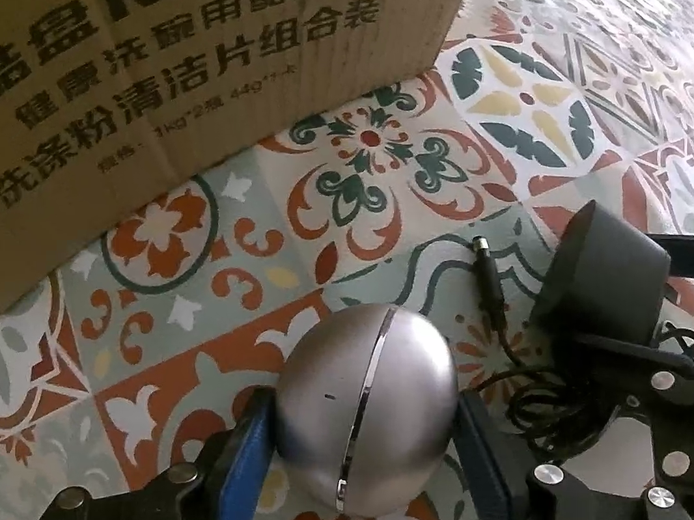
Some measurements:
Q1. width of the silver egg more than 2cm? Return a boolean.
A1. true

Q2. Horizontally speaking, does the brown cardboard box seen at <70, 32> need to move left or right to be in the middle of the image?
A2. right

Q3. Going by the photo, to move the brown cardboard box seen at <70, 32> to where the silver egg is, would you go right or left?
A3. right

